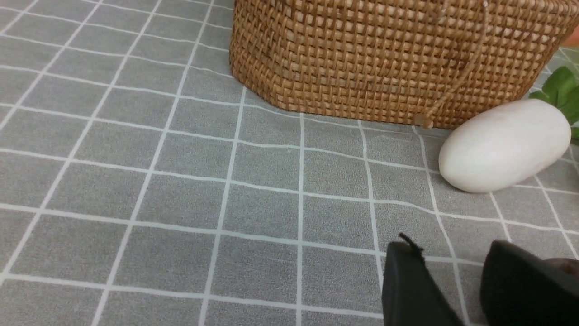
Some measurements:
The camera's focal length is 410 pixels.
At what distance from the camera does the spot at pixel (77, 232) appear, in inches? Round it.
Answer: Roughly 9in.
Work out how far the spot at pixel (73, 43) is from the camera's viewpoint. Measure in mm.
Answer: Roughly 333mm.
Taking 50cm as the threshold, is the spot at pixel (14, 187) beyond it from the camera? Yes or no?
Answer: No.
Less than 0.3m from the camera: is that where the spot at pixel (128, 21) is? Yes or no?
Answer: No.
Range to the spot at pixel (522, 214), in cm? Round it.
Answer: Roughly 30cm.
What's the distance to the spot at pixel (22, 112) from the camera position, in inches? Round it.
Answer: Roughly 11in.
